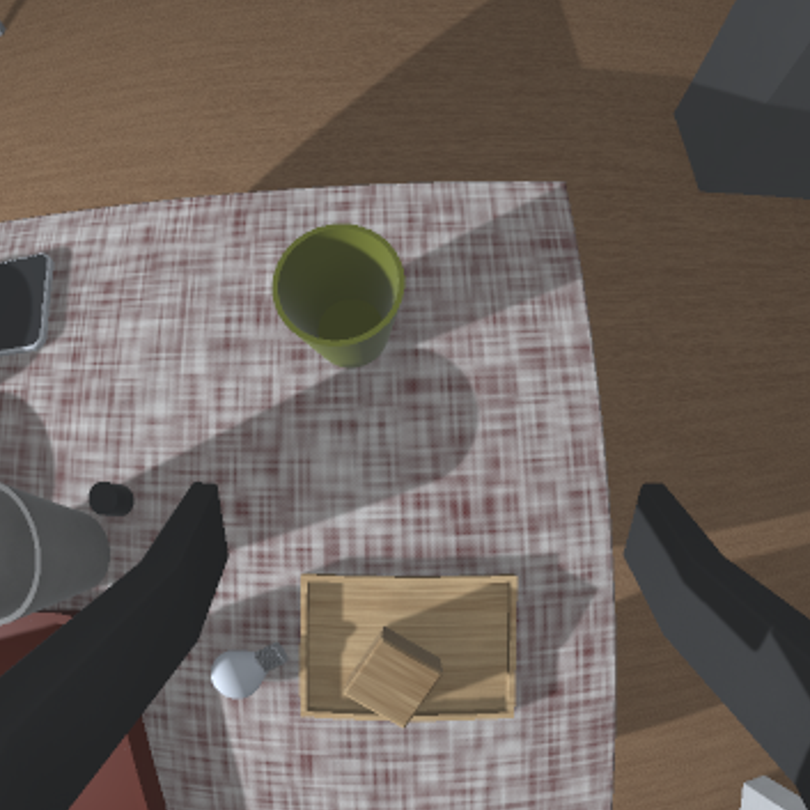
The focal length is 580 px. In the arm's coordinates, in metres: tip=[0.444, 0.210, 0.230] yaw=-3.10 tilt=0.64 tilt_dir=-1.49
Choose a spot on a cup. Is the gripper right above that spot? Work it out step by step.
Cup: pixel (340, 292)
Spot straight below the gripper: (416, 523)
Error right in the picture: about -0.046 m
Error up in the picture: about 0.138 m
Picture right, in the arm's axes = (cos(yaw), sin(yaw)) = (cos(-3.10), sin(-3.10)) = (-0.999, -0.042)
Picture up, in the arm's axes = (-sin(yaw), cos(yaw)) = (0.042, -0.999)
Move = error right * picture right + error up * picture up = -0.046 * (-0.999, -0.042) + 0.138 * (0.042, -0.999) = (0.052, -0.136) m
New position = tip + move = (0.444, 0.210) + (0.052, -0.136) = (0.496, 0.074) m
Length of the move = sqrt(0.052^2 + (-0.136)^2) = 0.146 m
Lined up (within 0.02 m)? 0.146 >= 0.02, so no
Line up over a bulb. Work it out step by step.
Bulb: pixel (244, 668)
Spot straight below the gripper: (416, 523)
Error right in the picture: about -0.094 m
Error up in the picture: about -0.087 m
Picture right, in the arm's axes = (cos(yaw), sin(yaw)) = (cos(-3.10), sin(-3.10)) = (-0.999, -0.042)
Picture up, in the arm's axes = (-sin(yaw), cos(yaw)) = (0.042, -0.999)
Move = error right * picture right + error up * picture up = -0.094 * (-0.999, -0.042) + (-0.087) * (0.042, -0.999) = (0.090, 0.091) m
New position = tip + move = (0.444, 0.210) + (0.090, 0.091) = (0.534, 0.301) m
Length of the move = sqrt(0.090^2 + 0.091^2) = 0.128 m
Already lined up (within 0.02 m)? 0.128 >= 0.02, so no
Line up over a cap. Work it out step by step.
Cap: pixel (111, 499)
Spot straight below the gripper: (416, 523)
Error right in the picture: about -0.180 m
Error up in the picture: about 0.004 m
Picture right, in the arm's axes = (cos(yaw), sin(yaw)) = (cos(-3.10), sin(-3.10)) = (-0.999, -0.042)
Picture up, in the arm's axes = (-sin(yaw), cos(yaw)) = (0.042, -0.999)
Move = error right * picture right + error up * picture up = -0.180 * (-0.999, -0.042) + 0.004 * (0.042, -0.999) = (0.180, 0.004) m
New position = tip + move = (0.444, 0.210) + (0.180, 0.004) = (0.624, 0.214) m
Length of the move = sqrt(0.180^2 + 0.004^2) = 0.180 m
Already lined up (within 0.02 m)? 0.180 >= 0.02, so no
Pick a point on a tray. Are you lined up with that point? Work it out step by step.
Tray: pixel (425, 618)
Spot straight below the gripper: (416, 523)
Error right in the picture: about 0.006 m
Error up in the picture: about -0.056 m
Picture right, in the arm's axes = (cos(yaw), sin(yaw)) = (cos(-3.10), sin(-3.10)) = (-0.999, -0.042)
Picture up, in the arm's axes = (-sin(yaw), cos(yaw)) = (0.042, -0.999)
Move = error right * picture right + error up * picture up = 0.006 * (-0.999, -0.042) + (-0.056) * (0.042, -0.999) = (-0.008, 0.056) m
New position = tip + move = (0.444, 0.210) + (-0.008, 0.056) = (0.436, 0.266) m
Length of the move = sqrt((-0.008)^2 + 0.056^2) = 0.057 m
Lined up (within 0.02 m)? 0.057 >= 0.02, so no
